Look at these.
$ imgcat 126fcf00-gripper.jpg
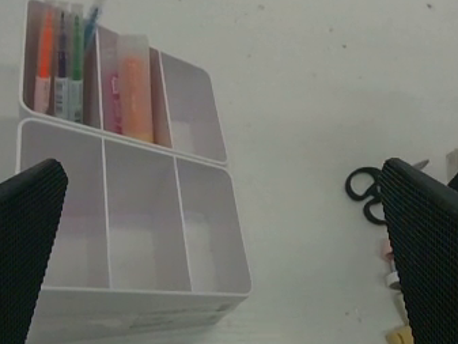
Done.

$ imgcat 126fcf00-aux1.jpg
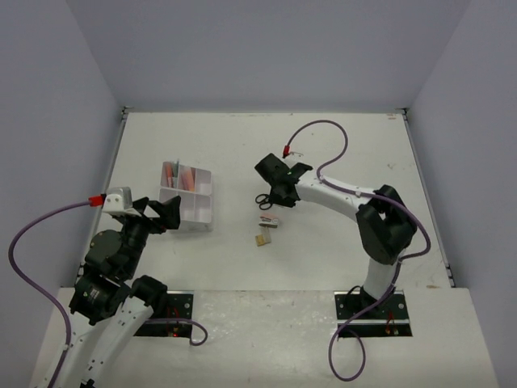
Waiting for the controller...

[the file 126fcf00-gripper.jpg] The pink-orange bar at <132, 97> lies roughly 24.7 cm from the fingertips.
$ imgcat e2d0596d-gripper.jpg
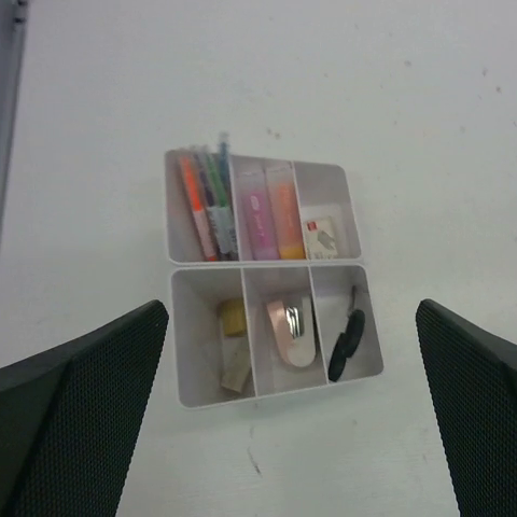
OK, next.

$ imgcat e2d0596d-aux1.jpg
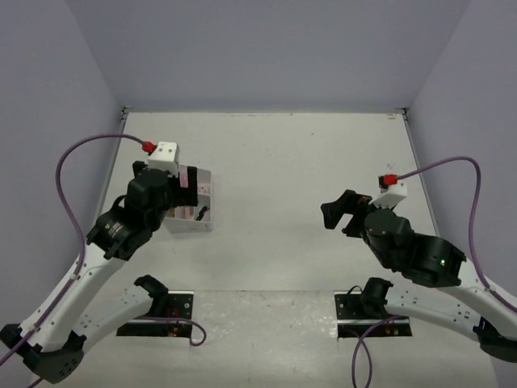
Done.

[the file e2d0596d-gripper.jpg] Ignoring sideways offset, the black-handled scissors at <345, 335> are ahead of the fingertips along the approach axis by 9.6 cm.
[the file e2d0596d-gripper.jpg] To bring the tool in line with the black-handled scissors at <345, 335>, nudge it right.
